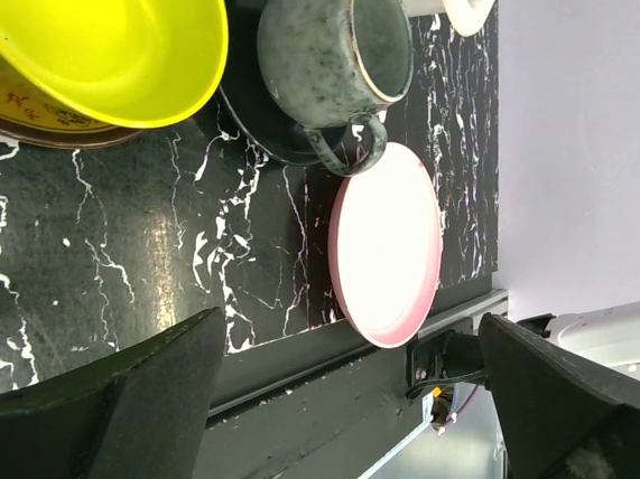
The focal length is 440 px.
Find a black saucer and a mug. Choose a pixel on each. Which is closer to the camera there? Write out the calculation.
Black saucer: pixel (250, 104), depth ≈ 29.1 cm
Mug: pixel (334, 52), depth ≈ 25.2 cm
Compare the depths: 25.2 < 29.1
Answer: mug
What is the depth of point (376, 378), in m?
0.455
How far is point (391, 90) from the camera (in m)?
0.298
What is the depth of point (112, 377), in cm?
8.5
